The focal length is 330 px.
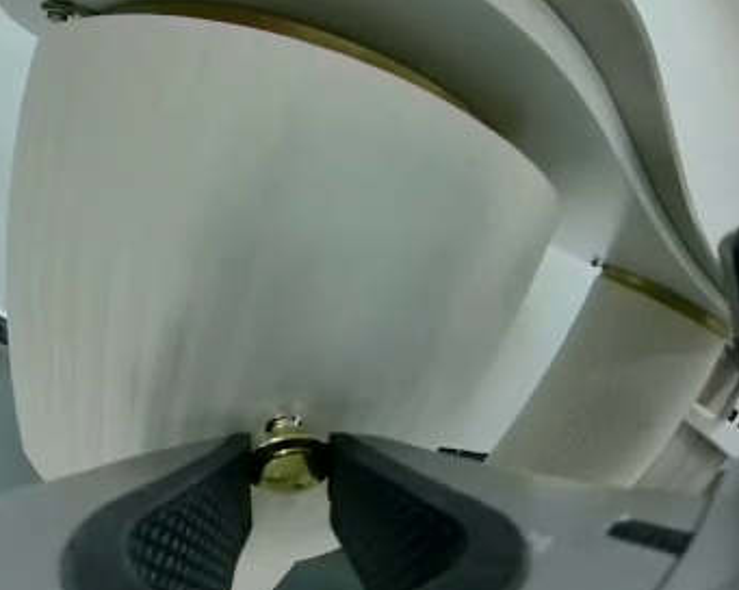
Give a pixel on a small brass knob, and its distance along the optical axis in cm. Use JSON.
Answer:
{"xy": [289, 465], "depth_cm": 10.4}

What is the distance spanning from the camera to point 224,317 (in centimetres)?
10.0

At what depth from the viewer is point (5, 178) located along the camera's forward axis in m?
0.463

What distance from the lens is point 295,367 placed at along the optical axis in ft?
0.372

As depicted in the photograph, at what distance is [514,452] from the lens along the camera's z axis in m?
0.638

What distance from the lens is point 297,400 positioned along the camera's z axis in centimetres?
11.6

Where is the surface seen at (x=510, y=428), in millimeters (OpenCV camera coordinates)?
(308, 283, 687)

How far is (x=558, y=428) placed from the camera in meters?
0.559

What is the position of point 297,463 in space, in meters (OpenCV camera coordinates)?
(-0.022, 0.059, 0.105)

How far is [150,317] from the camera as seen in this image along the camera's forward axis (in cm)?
9.3

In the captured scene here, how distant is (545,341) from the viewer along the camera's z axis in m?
0.699
